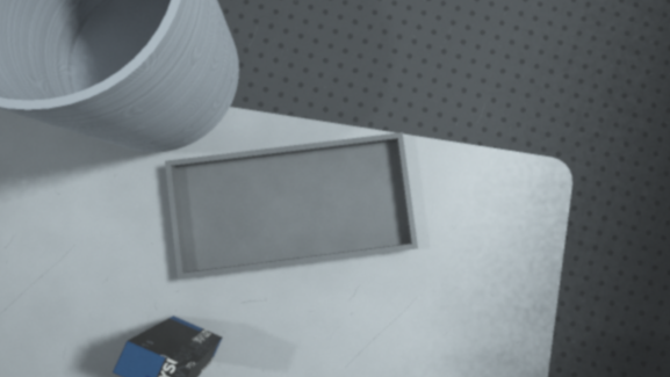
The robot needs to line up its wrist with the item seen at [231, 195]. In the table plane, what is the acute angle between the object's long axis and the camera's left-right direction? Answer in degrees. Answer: 7
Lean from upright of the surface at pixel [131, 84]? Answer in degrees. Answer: 2
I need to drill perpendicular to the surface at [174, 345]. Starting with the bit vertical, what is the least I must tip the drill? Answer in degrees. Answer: 90
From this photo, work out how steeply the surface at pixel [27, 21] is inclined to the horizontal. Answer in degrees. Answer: 88
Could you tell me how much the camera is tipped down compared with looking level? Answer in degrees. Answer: 85
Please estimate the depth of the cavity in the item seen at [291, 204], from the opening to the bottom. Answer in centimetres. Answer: 1
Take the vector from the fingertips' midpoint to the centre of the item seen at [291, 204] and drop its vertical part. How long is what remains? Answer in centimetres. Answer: 10
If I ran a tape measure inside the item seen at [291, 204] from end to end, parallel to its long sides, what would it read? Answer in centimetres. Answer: 16
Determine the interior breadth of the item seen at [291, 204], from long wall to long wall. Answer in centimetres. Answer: 8
